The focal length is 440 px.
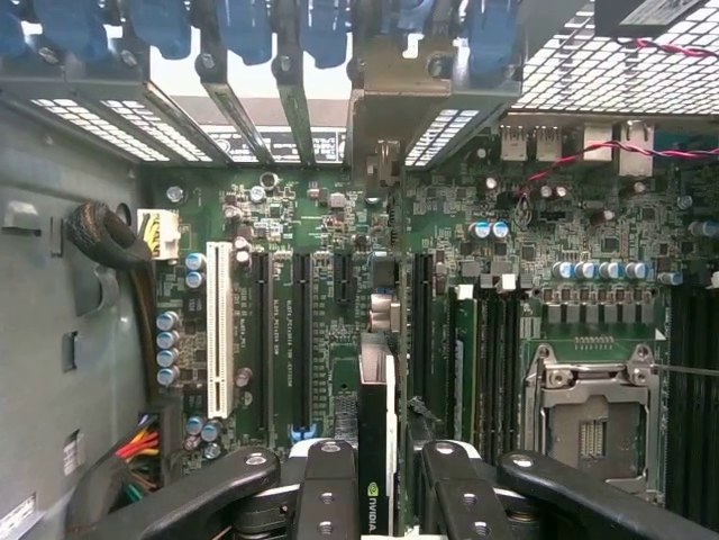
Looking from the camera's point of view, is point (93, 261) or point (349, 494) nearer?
point (349, 494)

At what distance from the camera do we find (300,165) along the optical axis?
22.4cm

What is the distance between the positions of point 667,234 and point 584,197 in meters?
0.05

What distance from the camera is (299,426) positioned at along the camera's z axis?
0.734 feet

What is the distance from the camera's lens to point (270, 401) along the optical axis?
227 millimetres

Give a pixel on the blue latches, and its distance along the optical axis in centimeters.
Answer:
(246, 21), 10.4 centimeters

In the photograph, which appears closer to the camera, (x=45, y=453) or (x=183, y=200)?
(x=45, y=453)

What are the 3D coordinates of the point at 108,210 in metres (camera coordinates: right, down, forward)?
(-0.102, -0.026, 0.179)

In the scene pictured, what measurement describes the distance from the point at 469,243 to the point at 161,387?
0.17m

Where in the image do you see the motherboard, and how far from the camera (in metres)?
(338,259), 0.219 metres

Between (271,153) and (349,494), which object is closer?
(349,494)

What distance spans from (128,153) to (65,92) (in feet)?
0.24

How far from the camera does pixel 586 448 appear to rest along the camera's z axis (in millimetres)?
238

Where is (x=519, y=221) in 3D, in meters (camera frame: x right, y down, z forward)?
(0.085, -0.029, 0.233)

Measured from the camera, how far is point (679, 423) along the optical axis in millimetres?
242

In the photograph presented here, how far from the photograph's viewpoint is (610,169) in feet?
0.69

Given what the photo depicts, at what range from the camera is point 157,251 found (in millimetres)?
201

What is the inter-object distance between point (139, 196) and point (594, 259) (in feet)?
0.79

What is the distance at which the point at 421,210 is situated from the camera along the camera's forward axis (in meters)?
0.23
